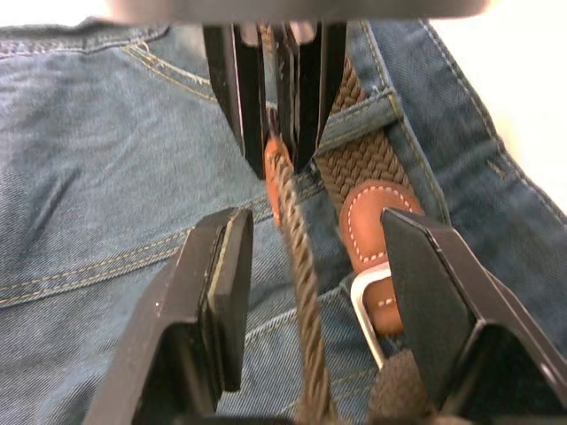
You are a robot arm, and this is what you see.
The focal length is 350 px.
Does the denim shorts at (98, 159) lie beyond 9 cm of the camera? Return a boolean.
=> true
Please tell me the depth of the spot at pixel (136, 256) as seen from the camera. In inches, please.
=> 7.3 in
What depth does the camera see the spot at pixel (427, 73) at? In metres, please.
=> 0.152 m
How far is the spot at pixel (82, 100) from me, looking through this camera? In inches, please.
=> 8.3 in
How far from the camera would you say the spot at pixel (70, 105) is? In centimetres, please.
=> 20.9 cm
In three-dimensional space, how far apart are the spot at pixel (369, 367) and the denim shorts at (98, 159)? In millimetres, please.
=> 181 mm
